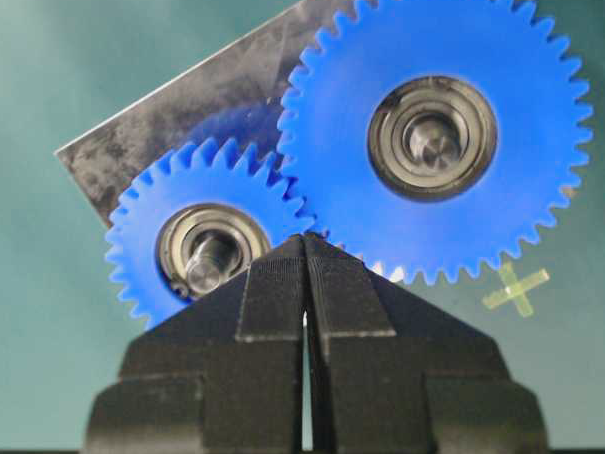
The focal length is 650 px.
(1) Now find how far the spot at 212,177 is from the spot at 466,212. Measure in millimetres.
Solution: about 70mm
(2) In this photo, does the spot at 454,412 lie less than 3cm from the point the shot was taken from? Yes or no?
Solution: no
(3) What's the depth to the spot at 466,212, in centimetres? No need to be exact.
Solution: about 18cm
